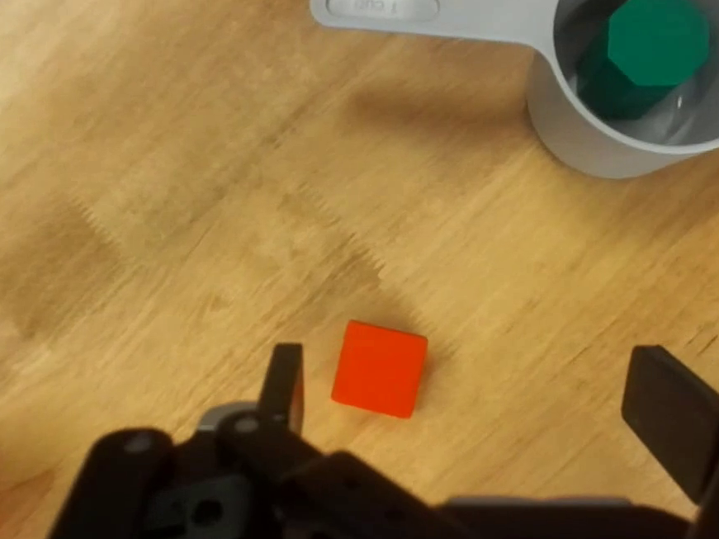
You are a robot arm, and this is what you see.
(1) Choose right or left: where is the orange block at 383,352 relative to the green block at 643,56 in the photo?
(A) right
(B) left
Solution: (B)
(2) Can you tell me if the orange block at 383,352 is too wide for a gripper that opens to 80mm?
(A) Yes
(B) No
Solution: (B)
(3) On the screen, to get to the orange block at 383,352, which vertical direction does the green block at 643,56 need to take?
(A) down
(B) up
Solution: (A)
